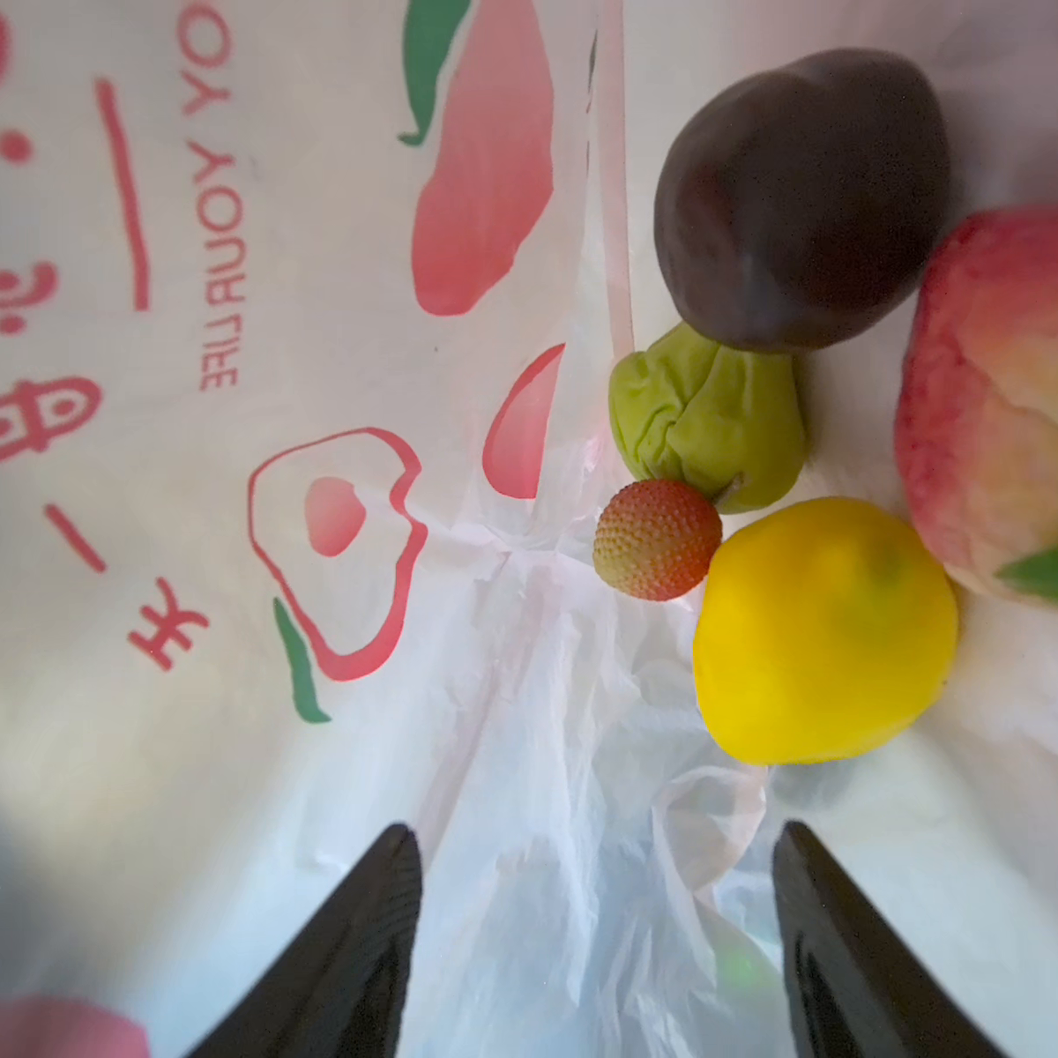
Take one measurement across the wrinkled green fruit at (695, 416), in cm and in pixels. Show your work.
Real size ≈ 6.8 cm
Edge pixels: (609, 390), (808, 450)
Size in the image = sqrt((808 - 609)^2 + (450 - 390)^2) = 208 px
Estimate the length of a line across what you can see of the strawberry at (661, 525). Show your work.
Real size ≈ 3.6 cm
Edge pixels: (631, 596), (681, 482)
Size in the image = sqrt((681 - 631)^2 + (596 - 482)^2) = 124 px
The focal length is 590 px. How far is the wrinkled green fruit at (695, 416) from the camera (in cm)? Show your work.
Distance from the camera = focal length * real size / size in the image = 590 * 6.8 / 208 = 19.3 cm
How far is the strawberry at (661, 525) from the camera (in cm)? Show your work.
Distance from the camera = focal length * real size / size in the image = 590 * 3.6 / 124 = 17.1 cm
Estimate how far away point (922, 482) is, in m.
0.089
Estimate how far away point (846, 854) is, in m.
0.181
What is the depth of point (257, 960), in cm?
14.6
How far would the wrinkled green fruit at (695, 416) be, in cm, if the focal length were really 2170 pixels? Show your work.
Distance from the camera = focal length * real size / size in the image = 2170 * 6.8 / 208 = 70.9 cm
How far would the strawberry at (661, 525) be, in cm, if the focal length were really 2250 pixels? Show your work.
Distance from the camera = focal length * real size / size in the image = 2250 * 3.6 / 124 = 65.3 cm
